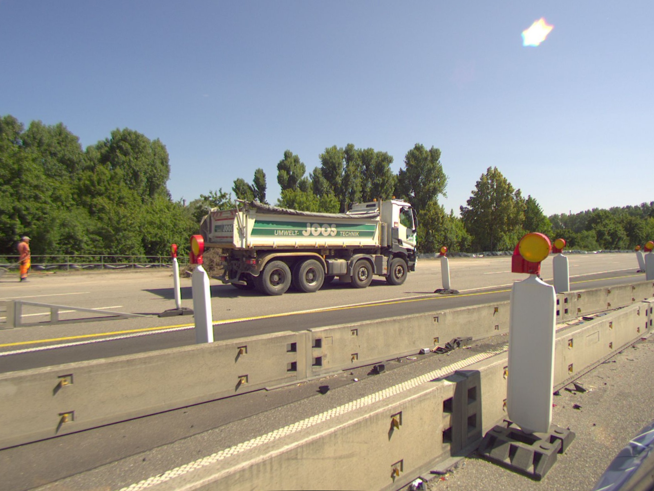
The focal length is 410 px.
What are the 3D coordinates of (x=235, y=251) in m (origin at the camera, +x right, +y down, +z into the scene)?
(-2.93, 0.17, 12.96)

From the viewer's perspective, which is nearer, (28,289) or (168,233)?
(28,289)

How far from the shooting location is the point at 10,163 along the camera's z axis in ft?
85.3

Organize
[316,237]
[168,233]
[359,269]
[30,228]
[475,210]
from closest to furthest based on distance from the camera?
1. [316,237]
2. [359,269]
3. [30,228]
4. [168,233]
5. [475,210]

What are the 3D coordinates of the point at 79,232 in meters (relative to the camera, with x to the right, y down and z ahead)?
(-16.18, -0.80, 26.15)

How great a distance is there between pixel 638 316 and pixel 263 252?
962 cm

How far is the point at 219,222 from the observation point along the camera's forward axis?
43.7 feet

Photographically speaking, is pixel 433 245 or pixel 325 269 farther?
pixel 433 245

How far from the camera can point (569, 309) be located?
8.15 m

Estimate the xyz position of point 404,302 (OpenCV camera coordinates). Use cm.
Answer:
(210, 148, 1098)

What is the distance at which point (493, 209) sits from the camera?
183 ft

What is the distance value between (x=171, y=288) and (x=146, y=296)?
211 centimetres

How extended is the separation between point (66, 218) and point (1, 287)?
13447 mm

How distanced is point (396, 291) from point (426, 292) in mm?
966

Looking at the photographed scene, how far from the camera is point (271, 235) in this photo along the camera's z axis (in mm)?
12516

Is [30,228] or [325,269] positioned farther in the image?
[30,228]

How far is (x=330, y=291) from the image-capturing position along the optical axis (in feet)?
44.6

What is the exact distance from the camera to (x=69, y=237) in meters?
26.0

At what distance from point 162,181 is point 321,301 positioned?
52.0 m

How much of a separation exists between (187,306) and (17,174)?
82.4ft

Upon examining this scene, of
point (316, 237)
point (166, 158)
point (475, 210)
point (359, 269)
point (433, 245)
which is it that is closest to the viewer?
point (316, 237)

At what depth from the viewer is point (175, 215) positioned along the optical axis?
33064 millimetres

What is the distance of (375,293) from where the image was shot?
13.3m
